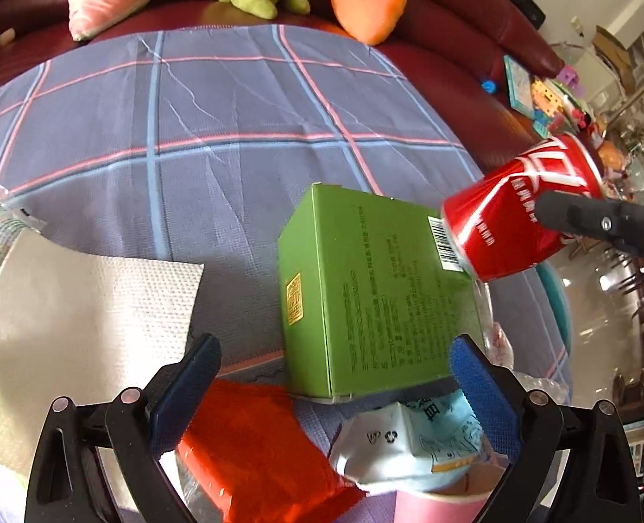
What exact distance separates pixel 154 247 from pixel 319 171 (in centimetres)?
13.9

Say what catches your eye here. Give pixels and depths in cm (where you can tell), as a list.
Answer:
- green box (369, 292): 12.2 cm
- blue plaid cloth (193, 111): 20.5 cm
- can (521, 208): 11.6 cm
- white paper napkin (78, 301)
- orange snack packet (258, 458)
- light blue wrapper (415, 440): 11.6 cm

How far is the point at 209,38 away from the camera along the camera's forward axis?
0.861ft

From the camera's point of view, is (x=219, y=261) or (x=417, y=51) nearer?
(x=219, y=261)

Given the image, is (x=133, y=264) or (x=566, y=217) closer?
(x=566, y=217)

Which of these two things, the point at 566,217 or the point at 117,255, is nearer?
the point at 566,217

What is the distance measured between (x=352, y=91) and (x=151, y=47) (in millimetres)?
264

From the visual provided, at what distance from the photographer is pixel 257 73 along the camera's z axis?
0.842 ft

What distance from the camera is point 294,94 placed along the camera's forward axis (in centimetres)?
25.9

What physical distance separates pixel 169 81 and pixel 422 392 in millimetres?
350

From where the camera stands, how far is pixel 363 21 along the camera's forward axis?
0.56 meters

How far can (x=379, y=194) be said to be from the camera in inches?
9.31

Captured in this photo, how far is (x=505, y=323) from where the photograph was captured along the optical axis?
9.15 inches

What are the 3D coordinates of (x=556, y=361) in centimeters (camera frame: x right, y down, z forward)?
(28.6, 12.5, 24.5)

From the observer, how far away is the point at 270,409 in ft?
0.44

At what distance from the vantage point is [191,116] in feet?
0.66

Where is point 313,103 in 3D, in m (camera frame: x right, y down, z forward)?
(-0.010, -0.164, 0.263)

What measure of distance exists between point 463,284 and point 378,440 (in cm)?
9.7
